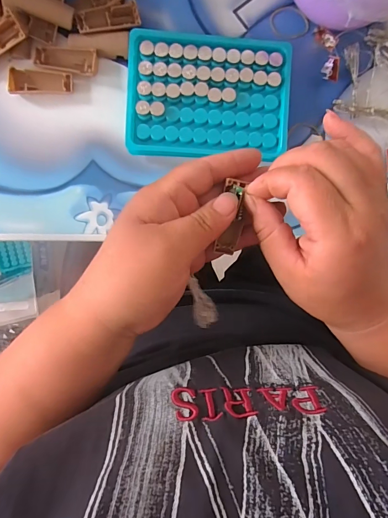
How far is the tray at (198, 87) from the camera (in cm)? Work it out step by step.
Endpoints: (127, 95), (289, 95)
Actual size ≈ 13.6 cm
Size in the image = 289 − 127 = 162 px
Focal length ≈ 340 px
Depth = focal length × actual size ÷ size in the image = 340 × 13.6 ÷ 162 = 28.5 cm
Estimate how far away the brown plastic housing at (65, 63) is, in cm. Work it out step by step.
Endpoints: (33, 58), (97, 63)
Actual size ≈ 5.4 cm
Size in the image = √((97 − 33)² + (63 − 58)²) = 64 px
Depth = focal length × actual size ÷ size in the image = 340 × 5.4 ÷ 64 = 28.7 cm
